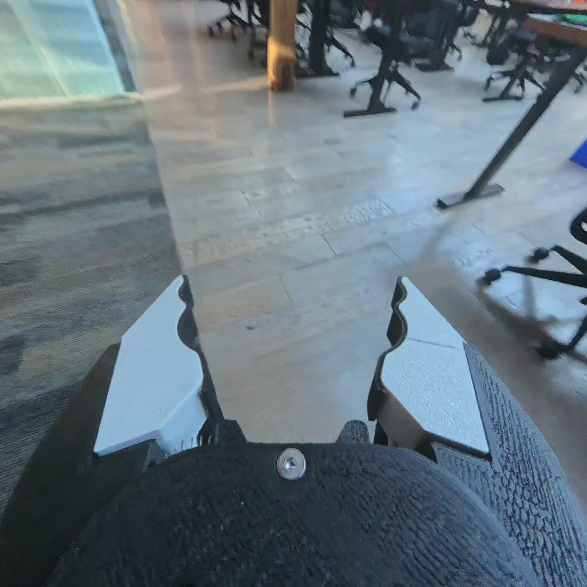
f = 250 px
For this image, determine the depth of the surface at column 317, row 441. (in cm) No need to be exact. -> 76 cm
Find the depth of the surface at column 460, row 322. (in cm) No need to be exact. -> 105 cm
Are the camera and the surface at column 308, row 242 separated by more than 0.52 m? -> yes
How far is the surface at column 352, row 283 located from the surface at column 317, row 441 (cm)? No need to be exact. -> 65 cm
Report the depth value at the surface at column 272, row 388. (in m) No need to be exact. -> 0.84 m
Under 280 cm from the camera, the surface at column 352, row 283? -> yes
